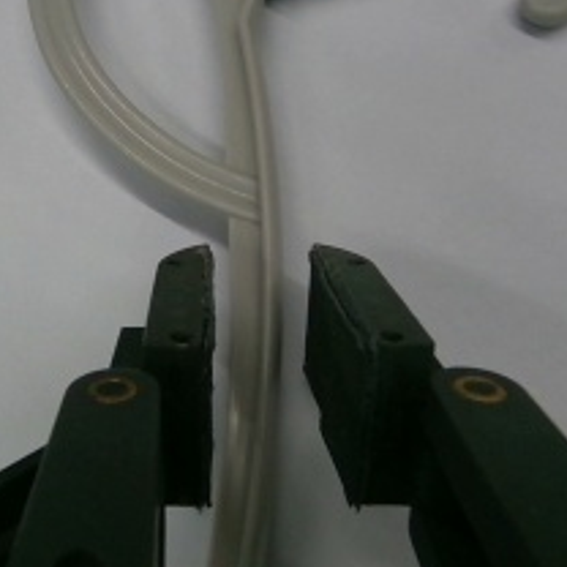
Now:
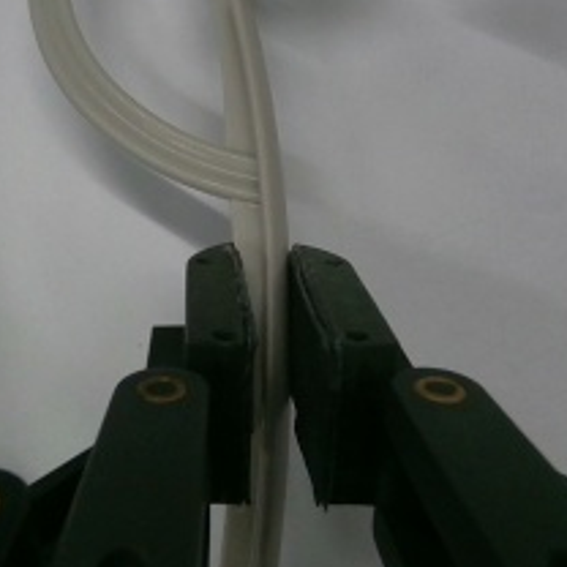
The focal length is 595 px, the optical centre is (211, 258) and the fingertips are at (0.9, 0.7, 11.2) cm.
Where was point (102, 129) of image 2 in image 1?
[99, 134]
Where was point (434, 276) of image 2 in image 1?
[449, 280]
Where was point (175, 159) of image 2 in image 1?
[177, 172]
